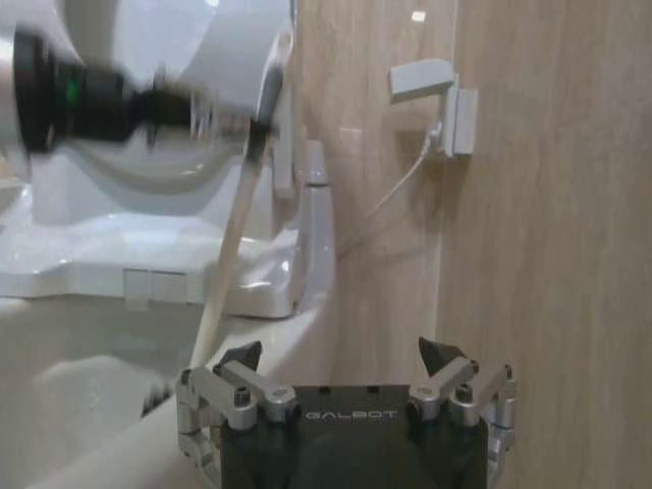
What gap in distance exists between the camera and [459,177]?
0.65 m

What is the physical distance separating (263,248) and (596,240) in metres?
0.35

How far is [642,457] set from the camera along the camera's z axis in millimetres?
242

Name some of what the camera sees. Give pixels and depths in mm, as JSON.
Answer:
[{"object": "handle", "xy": [232, 254], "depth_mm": 332}]

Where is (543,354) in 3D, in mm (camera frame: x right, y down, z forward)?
(244, 85, 363)

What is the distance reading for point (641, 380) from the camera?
245mm

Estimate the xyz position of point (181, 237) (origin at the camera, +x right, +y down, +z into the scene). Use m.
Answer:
(-0.186, -0.014, 0.421)

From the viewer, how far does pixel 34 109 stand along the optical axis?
22.8 centimetres

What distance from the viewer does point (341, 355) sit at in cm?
79.5

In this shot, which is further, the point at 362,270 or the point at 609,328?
the point at 362,270

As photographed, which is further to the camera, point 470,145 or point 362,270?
point 362,270

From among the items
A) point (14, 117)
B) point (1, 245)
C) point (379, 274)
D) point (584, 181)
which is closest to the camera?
point (14, 117)

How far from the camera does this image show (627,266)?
26.1 cm

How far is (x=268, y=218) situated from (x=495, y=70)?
1.321 ft

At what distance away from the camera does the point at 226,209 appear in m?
0.42

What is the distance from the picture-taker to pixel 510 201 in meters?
0.45

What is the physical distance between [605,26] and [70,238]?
0.63 meters

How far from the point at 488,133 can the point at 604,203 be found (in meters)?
0.27
